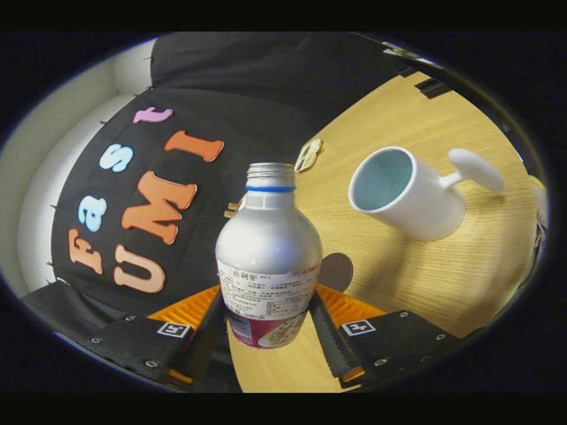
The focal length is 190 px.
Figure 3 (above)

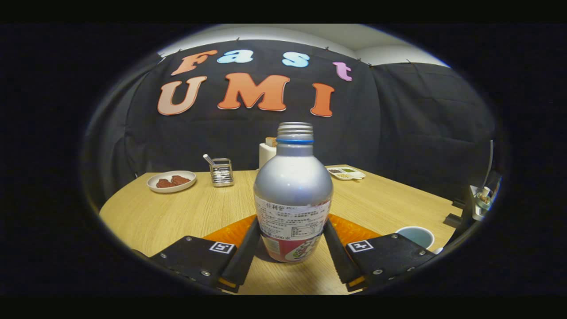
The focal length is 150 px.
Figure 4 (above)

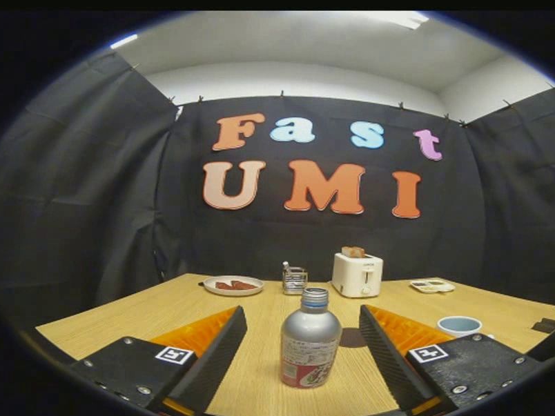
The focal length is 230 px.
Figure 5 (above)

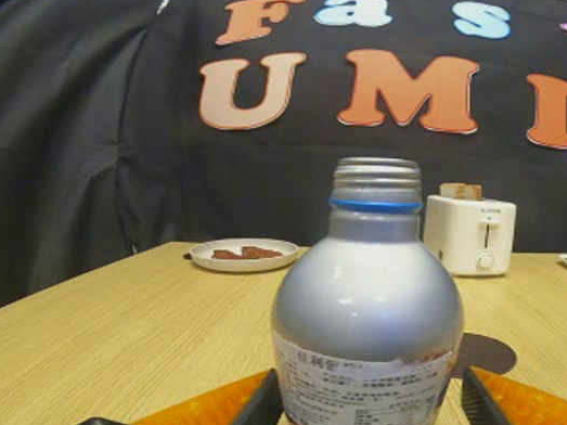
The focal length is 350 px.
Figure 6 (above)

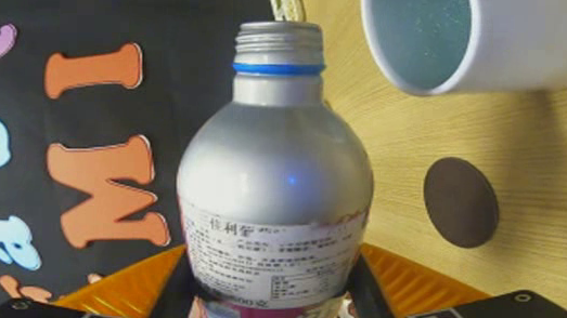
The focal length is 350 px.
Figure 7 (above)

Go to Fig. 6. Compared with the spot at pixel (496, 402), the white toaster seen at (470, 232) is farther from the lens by 0.392 m.
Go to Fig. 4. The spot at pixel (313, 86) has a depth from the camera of 0.580 m.
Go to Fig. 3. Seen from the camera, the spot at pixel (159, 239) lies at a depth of 0.615 m.
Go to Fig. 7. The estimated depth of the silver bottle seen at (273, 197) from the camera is 0.091 m.
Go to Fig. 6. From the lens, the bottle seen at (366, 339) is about 0.088 m away.
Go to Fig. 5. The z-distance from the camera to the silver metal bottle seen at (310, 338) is 0.187 m.
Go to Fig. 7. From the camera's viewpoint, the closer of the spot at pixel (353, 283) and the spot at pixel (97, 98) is the spot at pixel (353, 283).
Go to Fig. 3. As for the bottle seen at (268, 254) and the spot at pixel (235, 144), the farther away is the spot at pixel (235, 144).
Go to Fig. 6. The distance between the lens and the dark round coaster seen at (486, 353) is 0.235 m.
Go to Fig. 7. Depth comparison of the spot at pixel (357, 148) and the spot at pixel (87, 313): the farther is the spot at pixel (357, 148).
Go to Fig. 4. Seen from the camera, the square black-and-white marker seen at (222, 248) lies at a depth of 0.069 m.
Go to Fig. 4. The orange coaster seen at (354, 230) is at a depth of 0.095 m.
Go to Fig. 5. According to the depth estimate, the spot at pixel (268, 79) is 1.428 m from the camera.
